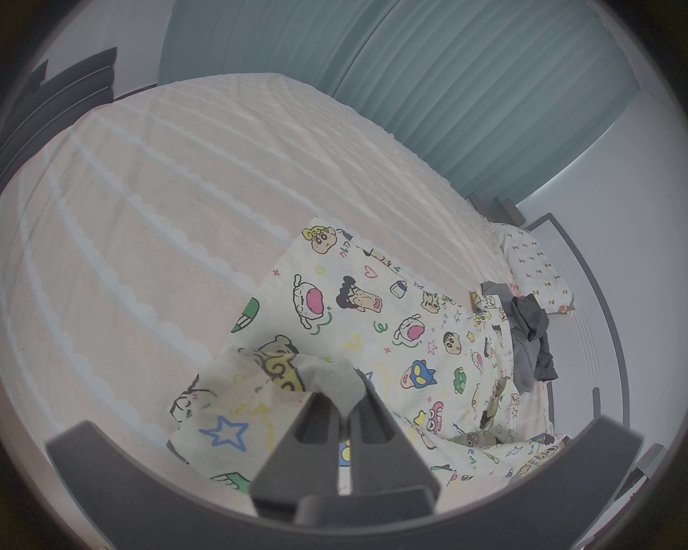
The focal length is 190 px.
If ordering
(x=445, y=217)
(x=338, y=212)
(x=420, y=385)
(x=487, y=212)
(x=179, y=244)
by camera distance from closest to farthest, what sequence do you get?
(x=179, y=244) → (x=420, y=385) → (x=338, y=212) → (x=445, y=217) → (x=487, y=212)

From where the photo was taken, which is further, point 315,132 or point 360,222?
point 315,132

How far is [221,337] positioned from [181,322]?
0.038 meters

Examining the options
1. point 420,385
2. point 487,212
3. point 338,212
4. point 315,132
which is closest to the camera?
point 420,385

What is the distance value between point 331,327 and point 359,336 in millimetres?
34

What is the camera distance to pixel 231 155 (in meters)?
0.236

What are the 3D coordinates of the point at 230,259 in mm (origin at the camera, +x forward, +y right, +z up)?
(173, -114, 17)

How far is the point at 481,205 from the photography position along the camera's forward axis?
4.183 ft

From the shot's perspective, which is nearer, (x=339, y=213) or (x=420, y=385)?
(x=420, y=385)

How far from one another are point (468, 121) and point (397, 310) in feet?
4.785

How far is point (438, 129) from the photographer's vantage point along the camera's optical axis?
0.969m

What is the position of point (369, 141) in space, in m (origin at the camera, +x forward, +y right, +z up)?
(0.567, 0.095, 0.471)

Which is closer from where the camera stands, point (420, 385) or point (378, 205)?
point (420, 385)

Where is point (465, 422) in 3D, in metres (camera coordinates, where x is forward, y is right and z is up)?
(0.206, 0.189, -0.227)

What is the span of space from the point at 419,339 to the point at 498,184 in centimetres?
172.3

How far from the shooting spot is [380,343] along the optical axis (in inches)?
8.13

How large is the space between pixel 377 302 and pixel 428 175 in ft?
2.639

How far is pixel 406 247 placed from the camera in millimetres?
338

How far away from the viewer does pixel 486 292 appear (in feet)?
1.448

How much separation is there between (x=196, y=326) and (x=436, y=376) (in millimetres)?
285

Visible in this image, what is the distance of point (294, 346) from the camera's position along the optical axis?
6.27 inches

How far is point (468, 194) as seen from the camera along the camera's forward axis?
1.311 metres

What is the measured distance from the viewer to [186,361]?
11.3 centimetres
